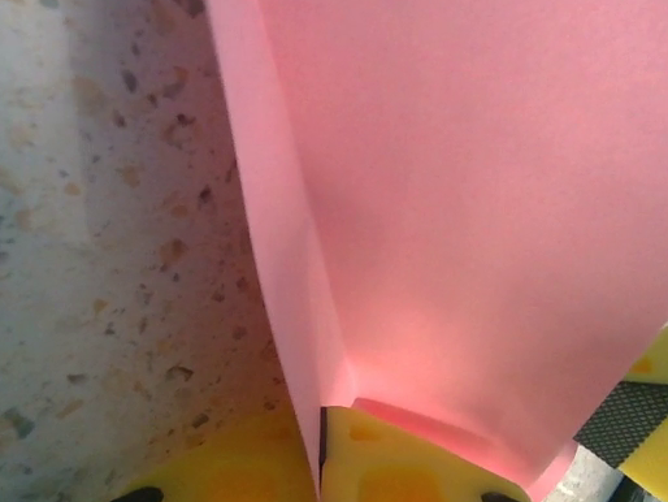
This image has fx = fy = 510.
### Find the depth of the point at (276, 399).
93 mm.

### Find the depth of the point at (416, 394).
104 mm.

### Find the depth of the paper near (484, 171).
75 mm.

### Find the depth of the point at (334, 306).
92 mm.

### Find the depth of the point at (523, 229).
78 mm.

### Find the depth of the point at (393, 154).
76 mm.

